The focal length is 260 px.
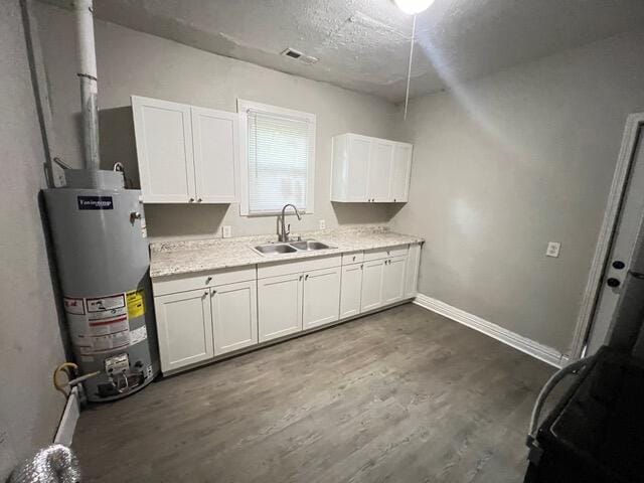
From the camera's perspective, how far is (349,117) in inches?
130

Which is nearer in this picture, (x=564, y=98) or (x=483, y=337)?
(x=564, y=98)

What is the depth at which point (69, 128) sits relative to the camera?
1.92 m

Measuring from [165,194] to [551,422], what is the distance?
246 cm

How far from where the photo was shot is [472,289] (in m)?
2.98

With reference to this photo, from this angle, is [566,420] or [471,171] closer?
[566,420]

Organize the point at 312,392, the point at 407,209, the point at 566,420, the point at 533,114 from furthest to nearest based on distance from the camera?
1. the point at 407,209
2. the point at 533,114
3. the point at 312,392
4. the point at 566,420

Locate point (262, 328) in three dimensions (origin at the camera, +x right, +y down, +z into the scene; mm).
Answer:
(-551, 801, 2375)

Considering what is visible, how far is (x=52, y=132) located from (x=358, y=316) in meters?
3.18

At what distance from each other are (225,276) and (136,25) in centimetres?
204

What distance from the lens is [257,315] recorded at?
2.33 metres

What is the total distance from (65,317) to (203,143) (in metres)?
1.57

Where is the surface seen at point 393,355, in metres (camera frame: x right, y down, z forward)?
(0.68, 1.08, 2.43)

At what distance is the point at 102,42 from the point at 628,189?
4113mm

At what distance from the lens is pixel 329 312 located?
278cm

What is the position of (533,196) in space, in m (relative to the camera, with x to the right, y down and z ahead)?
(1.99, -0.42, 2.43)

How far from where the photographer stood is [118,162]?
2.10 meters

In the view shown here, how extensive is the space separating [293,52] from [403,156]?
184 cm

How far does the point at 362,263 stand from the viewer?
9.63 ft

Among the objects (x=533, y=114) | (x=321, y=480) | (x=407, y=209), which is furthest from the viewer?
(x=407, y=209)

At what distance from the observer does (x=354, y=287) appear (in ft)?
9.60

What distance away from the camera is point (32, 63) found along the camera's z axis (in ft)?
5.41

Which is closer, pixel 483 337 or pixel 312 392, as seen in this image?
pixel 312 392
